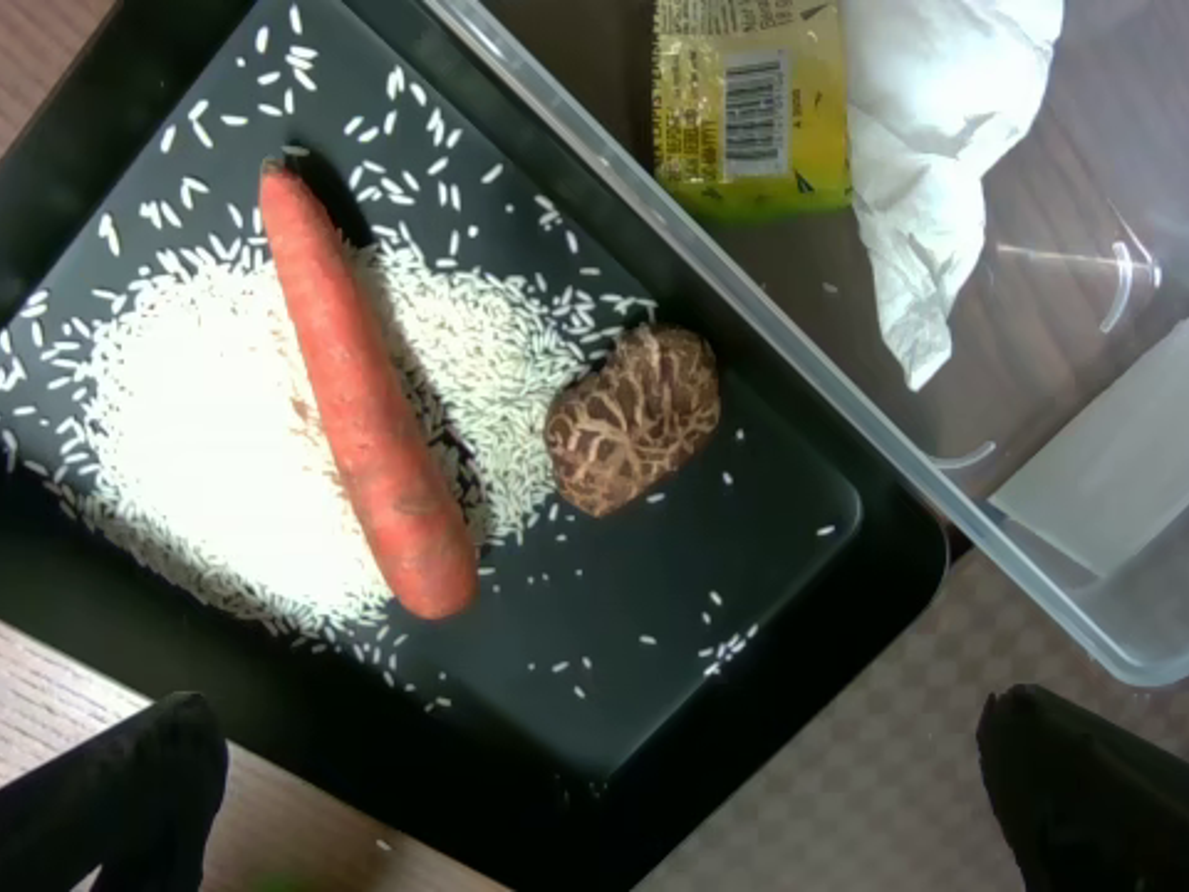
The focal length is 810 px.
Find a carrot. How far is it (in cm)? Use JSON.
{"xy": [409, 516], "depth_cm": 23.0}
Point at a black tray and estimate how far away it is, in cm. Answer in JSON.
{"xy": [553, 784], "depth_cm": 30.9}
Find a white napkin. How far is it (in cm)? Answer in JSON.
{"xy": [949, 58], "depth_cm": 21.8}
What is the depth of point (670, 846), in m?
0.280
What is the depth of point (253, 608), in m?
0.261
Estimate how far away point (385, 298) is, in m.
0.235
